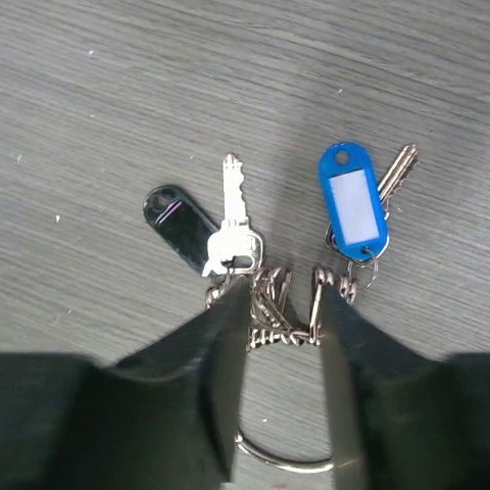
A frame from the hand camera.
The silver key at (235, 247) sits 0.041 m from the gripper's fingertips.
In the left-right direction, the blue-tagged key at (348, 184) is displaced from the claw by 0.026 m right.
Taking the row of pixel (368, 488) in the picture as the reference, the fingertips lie above it.
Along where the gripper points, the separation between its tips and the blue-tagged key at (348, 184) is 0.039 m.
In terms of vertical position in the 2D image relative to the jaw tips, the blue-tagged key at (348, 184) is further up.
